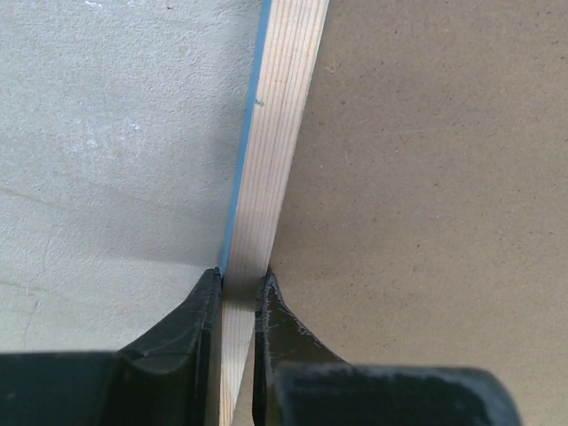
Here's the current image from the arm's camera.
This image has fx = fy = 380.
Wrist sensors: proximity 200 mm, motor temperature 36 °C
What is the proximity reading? 200 mm.
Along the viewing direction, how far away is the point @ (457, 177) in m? 0.147 m
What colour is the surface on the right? Brown.
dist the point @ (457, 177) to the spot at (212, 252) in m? 0.098 m
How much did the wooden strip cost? The photo doesn't show what the wooden strip cost, so I can't tell.
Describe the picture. A dark gripper holds a pale wooden strip with a blue edge, with a light grey surface on the left and a plain brown one on the right.
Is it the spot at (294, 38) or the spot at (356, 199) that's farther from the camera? the spot at (356, 199)
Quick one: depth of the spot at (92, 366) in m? 0.031 m
